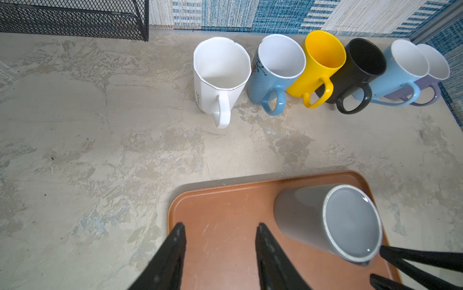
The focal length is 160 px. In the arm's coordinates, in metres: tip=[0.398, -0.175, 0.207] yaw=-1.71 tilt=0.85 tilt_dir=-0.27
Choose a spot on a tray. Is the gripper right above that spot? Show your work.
Tray: pixel (221, 213)
Going straight down, the gripper lands at: (203, 217)
Offset right in the image ≈ 0.029 m
Offset up in the image ≈ 0.005 m
Image right, in the arm's axes = (cos(yaw), sin(yaw)) = (cos(-1.71), sin(-1.71)) = (-0.139, -0.990)
Image up, in the arm's axes = (-sin(yaw), cos(yaw)) = (0.990, -0.139)
Move = offset right · image right + offset up · image up = 0.029 · (-0.139, -0.990) + 0.005 · (0.990, -0.139) = (0.001, -0.029) m
Goal = tip + move = (0.398, -0.175) + (0.001, -0.029) = (0.399, -0.204) m
Distance to move = √(0.001² + (-0.029)²) = 0.029 m
Lined up (within 0.02 m)? 0.029 ≥ 0.02, so no
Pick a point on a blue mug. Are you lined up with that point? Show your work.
Blue mug: pixel (402, 69)
Going straight down, the gripper lands at: (203, 217)
Offset right in the image ≈ 0.348 m
Offset up in the image ≈ 0.229 m
Image right, in the arm's axes = (cos(yaw), sin(yaw)) = (cos(-1.71), sin(-1.71)) = (-0.139, -0.990)
Image up, in the arm's axes = (-sin(yaw), cos(yaw)) = (0.990, -0.139)
Move = offset right · image right + offset up · image up = 0.348 · (-0.139, -0.990) + 0.229 · (0.990, -0.139) = (0.178, -0.376) m
Goal = tip + move = (0.398, -0.175) + (0.178, -0.376) = (0.576, -0.551) m
Distance to move = √(0.178² + (-0.376)²) = 0.416 m
Lined up (within 0.02 m)? 0.416 ≥ 0.02, so no
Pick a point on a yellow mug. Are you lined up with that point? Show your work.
Yellow mug: pixel (323, 48)
Going straight down, the gripper lands at: (203, 217)
Offset right in the image ≈ 0.218 m
Offset up in the image ≈ 0.281 m
Image right, in the arm's axes = (cos(yaw), sin(yaw)) = (cos(-1.71), sin(-1.71)) = (-0.139, -0.990)
Image up, in the arm's axes = (-sin(yaw), cos(yaw)) = (0.990, -0.139)
Move = offset right · image right + offset up · image up = 0.218 · (-0.139, -0.990) + 0.281 · (0.990, -0.139) = (0.248, -0.255) m
Goal = tip + move = (0.398, -0.175) + (0.248, -0.255) = (0.646, -0.430) m
Distance to move = √(0.248² + (-0.255)²) = 0.356 m
Lined up (within 0.02 m)? 0.356 ≥ 0.02, so no
